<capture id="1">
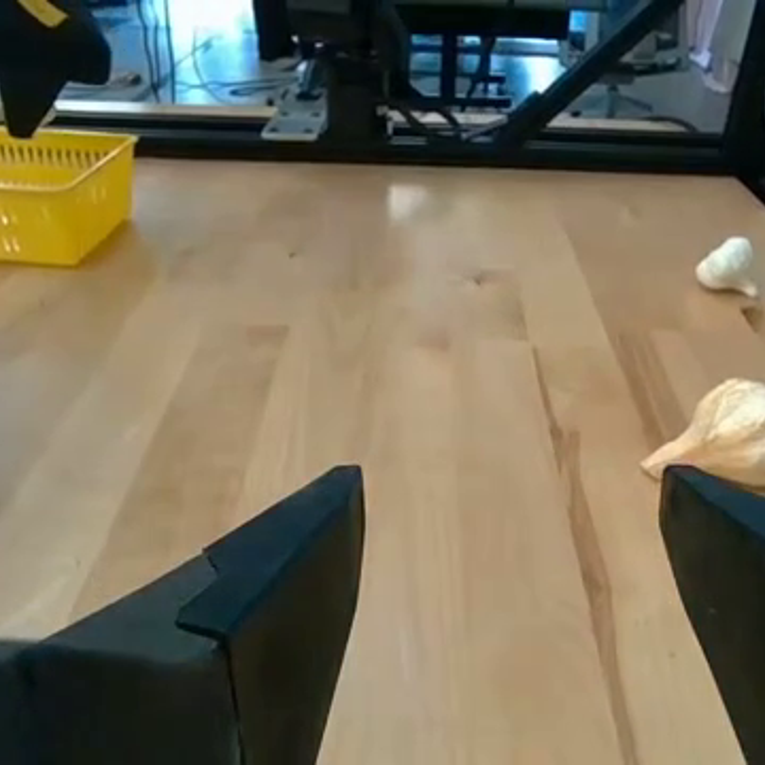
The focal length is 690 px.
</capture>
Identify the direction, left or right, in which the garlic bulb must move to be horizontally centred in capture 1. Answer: left
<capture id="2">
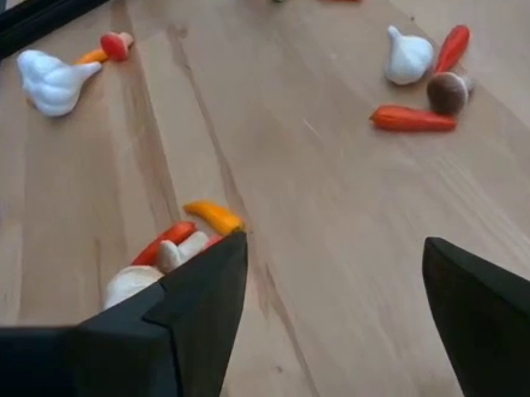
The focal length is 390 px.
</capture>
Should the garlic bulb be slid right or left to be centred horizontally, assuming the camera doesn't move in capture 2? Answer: right
